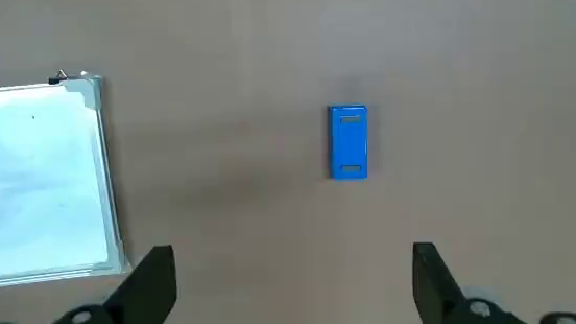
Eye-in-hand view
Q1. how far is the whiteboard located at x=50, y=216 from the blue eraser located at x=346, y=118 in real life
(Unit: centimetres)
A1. 46.5 cm

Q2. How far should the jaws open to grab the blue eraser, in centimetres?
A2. 5.3 cm

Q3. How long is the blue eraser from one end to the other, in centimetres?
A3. 10.8 cm

